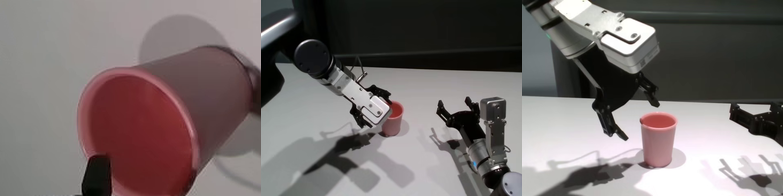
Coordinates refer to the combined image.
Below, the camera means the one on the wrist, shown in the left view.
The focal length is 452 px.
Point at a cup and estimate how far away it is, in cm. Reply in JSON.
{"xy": [158, 129], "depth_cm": 25.4}
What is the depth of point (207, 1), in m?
0.27
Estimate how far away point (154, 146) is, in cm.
24.6
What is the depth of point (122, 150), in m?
0.23
